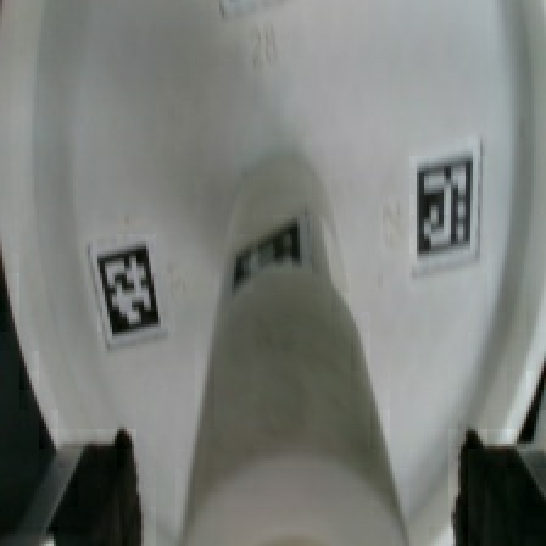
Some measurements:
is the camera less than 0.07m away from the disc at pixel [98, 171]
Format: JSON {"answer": false}
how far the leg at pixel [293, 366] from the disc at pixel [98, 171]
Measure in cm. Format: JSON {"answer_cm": 11.0}
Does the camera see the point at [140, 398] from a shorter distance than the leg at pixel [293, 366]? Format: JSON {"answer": false}
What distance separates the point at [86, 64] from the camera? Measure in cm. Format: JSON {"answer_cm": 14.1}
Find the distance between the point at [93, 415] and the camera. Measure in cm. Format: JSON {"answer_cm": 17.5}
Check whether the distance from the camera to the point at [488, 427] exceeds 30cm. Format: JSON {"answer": false}
